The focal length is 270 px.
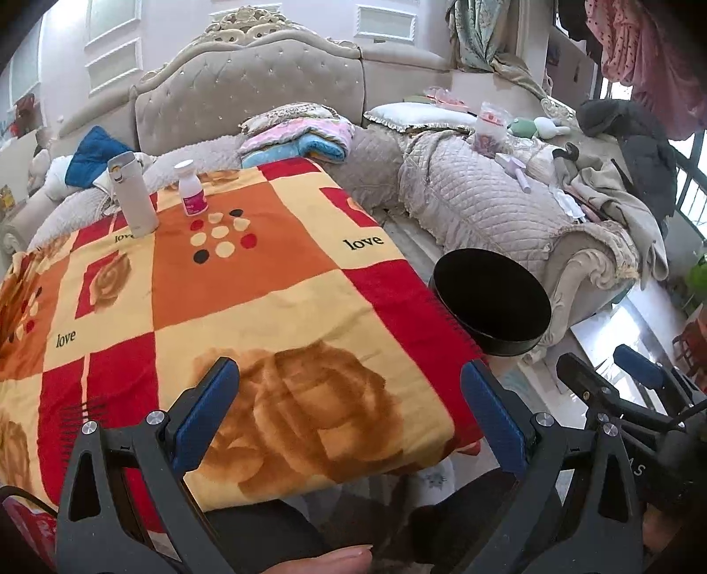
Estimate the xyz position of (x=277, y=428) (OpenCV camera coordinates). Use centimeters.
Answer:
(-6.3, 12.3, 21.2)

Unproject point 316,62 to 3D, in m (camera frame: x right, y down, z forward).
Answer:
(-0.198, -1.362, 1.214)

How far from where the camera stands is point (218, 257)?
369 millimetres

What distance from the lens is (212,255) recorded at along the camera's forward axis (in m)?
0.372

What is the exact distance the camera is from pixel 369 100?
1.528 meters

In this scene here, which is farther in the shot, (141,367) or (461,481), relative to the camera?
(461,481)

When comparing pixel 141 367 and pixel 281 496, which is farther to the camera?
pixel 141 367

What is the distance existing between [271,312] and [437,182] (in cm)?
101.8

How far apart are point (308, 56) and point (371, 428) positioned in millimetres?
1807

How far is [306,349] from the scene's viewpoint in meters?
0.268

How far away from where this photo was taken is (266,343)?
0.273 m

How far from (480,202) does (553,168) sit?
1.511 ft

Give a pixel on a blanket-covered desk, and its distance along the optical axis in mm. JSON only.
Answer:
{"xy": [247, 300], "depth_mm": 314}

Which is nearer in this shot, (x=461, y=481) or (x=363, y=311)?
(x=363, y=311)

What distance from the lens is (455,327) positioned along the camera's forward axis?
0.970 ft

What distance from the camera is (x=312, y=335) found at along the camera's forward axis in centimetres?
28.0

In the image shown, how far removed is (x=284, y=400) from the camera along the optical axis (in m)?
0.231

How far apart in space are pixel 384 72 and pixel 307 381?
1.987 meters
